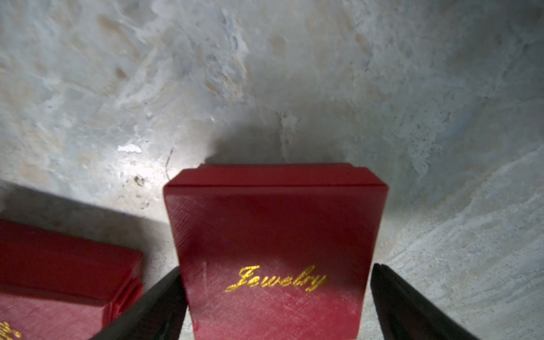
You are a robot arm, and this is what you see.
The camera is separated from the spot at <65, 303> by 3.3 in.
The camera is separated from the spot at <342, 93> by 3.7 in.
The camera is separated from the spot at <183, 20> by 3.1 in.
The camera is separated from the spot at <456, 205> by 4.7 in.
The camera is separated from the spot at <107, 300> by 3.5 in.
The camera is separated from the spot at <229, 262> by 3.1 in.
